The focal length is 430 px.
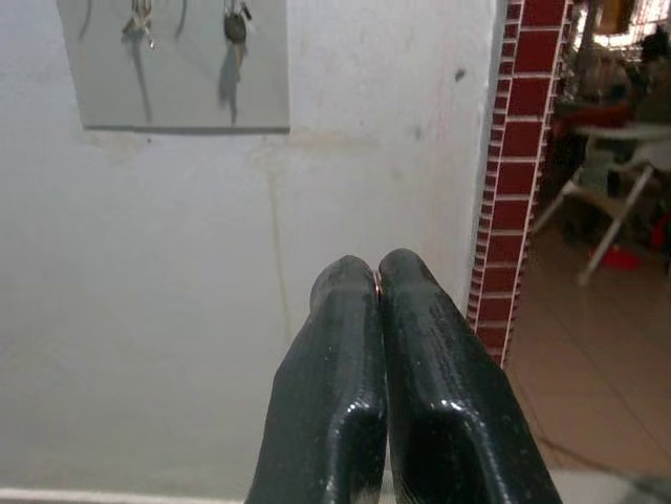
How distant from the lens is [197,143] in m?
0.555

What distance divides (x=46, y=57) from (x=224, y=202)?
273mm

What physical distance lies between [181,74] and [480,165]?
0.390 m

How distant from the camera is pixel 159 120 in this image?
54.4 centimetres

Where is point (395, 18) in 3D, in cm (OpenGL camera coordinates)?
(7.0, 26.1, -48.6)

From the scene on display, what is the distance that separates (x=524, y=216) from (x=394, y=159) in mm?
180

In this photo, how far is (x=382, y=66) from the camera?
0.507 meters

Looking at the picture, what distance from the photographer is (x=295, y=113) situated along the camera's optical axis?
53.3cm

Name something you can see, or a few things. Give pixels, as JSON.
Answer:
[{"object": "pale chair", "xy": [613, 167]}]

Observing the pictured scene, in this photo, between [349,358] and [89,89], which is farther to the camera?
[89,89]

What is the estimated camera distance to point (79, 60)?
0.522m

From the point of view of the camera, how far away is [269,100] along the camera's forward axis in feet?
1.724

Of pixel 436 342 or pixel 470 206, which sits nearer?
pixel 436 342

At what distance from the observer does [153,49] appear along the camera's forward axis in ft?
1.667

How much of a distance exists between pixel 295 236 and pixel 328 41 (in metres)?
0.254

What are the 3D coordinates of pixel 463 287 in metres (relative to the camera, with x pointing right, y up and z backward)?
(0.189, -0.059, -0.621)

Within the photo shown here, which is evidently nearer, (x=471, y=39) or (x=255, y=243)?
(x=471, y=39)

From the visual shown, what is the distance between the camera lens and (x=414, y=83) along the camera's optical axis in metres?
0.513
